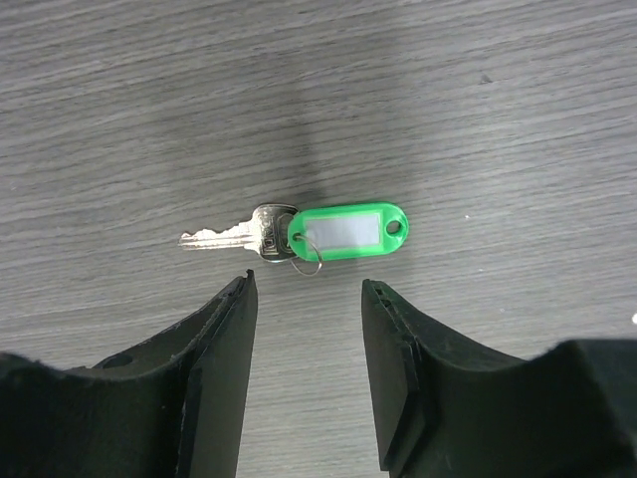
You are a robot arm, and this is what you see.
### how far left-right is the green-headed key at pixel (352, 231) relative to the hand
Looks like 1.7 centimetres to the right.

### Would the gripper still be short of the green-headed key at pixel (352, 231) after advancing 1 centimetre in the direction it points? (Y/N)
Y

